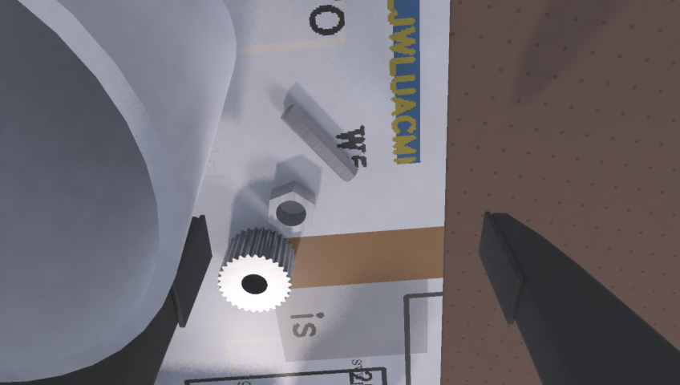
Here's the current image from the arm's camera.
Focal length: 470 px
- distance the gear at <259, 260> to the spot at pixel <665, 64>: 15.2 cm
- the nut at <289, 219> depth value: 17.6 cm
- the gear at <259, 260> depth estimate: 16.8 cm
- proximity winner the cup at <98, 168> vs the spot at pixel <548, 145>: the cup at <98, 168>
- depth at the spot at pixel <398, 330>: 21.0 cm
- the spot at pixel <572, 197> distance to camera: 17.9 cm
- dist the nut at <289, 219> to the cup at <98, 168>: 7.0 cm
